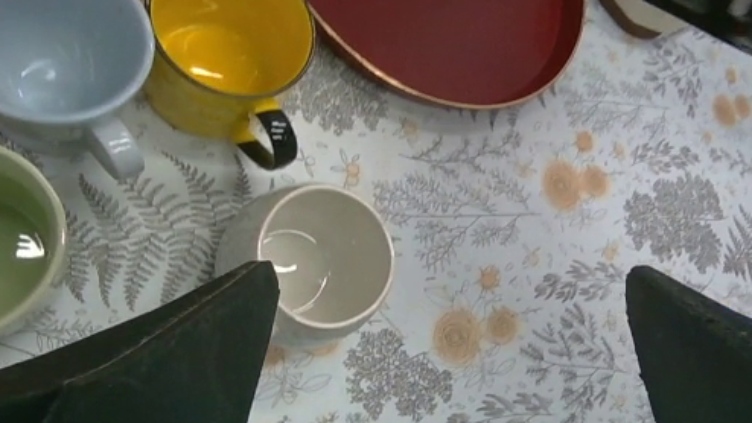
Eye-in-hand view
Operator: Suppose I flip the picture like a mirror. Where does the mug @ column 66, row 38 land relative to the yellow cup: right or left?
Robot: right
Operator: Suppose I rotate this shot 90° clockwise to make it portrait. Will the mug sit higher or lower in the frame than the yellow cup?
Robot: higher
